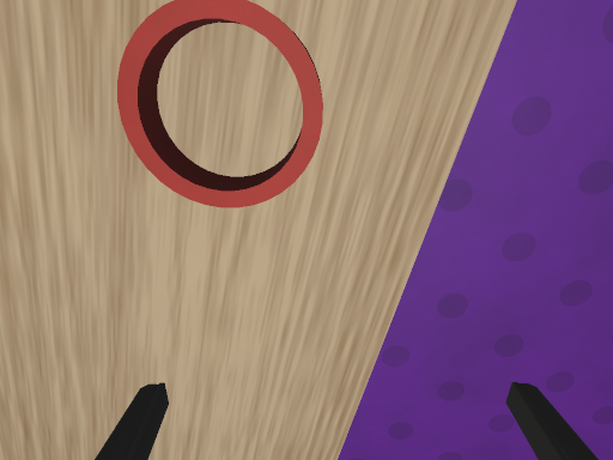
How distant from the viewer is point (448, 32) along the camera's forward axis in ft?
0.595

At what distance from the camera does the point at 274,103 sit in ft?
0.646

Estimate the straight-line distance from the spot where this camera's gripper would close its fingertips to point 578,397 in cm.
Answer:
26.8

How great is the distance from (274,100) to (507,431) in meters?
0.299

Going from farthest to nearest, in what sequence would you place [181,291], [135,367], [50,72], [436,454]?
[436,454], [135,367], [181,291], [50,72]

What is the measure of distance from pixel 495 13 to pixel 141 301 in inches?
10.05

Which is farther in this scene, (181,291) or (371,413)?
(371,413)

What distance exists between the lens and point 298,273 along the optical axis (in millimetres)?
240

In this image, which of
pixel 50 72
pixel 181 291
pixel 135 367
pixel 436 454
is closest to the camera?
pixel 50 72

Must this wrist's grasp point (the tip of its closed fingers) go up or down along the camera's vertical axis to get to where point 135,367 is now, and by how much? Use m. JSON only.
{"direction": "down", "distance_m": 0.054}

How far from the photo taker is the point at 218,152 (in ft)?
0.684

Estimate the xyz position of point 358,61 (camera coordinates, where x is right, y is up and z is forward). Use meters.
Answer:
(0.025, 0.082, 0.188)

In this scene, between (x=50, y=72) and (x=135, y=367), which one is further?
(x=135, y=367)

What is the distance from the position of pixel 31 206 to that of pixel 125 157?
68 millimetres

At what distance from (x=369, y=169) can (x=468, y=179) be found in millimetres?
56

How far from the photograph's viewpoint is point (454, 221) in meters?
0.223

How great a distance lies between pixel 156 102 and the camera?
0.643 ft

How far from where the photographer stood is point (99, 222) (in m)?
0.228

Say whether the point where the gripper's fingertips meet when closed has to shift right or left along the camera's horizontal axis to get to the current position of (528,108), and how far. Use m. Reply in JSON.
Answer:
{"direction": "right", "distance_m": 0.105}

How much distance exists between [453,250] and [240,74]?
0.157 m

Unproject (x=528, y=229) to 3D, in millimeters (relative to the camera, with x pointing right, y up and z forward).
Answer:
(130, 0, 224)

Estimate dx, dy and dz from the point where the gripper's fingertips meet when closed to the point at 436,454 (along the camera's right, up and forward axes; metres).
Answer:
(0.096, -0.136, 0.203)

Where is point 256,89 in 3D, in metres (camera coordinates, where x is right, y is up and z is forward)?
(-0.025, 0.071, 0.194)

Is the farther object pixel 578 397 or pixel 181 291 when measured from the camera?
pixel 578 397

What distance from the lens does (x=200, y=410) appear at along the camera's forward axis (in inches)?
11.55

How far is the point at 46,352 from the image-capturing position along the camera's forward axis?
0.894 feet

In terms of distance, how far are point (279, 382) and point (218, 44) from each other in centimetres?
22.3
